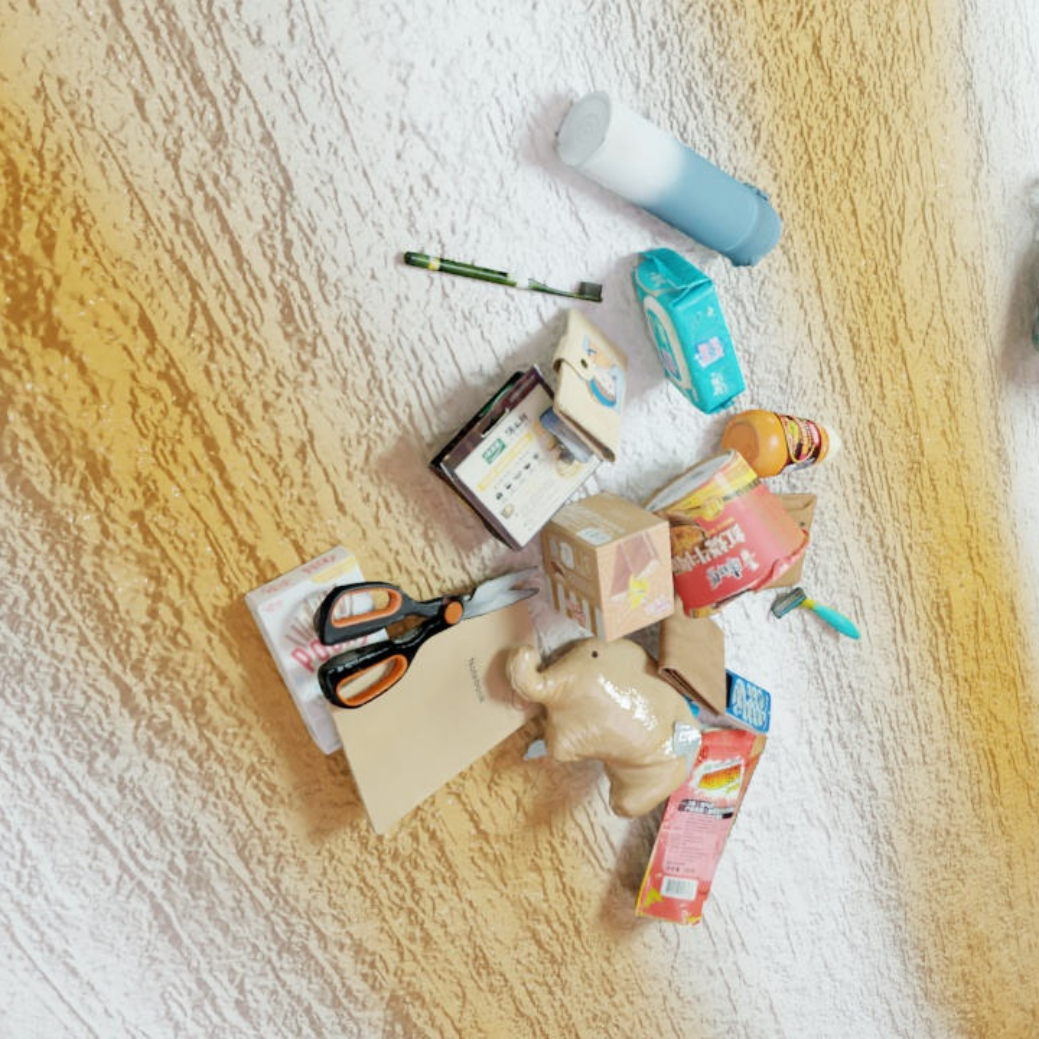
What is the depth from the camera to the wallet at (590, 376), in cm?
110.1
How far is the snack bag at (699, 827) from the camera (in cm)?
139.4
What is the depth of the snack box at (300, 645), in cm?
106.6
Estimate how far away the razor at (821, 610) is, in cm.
143.3
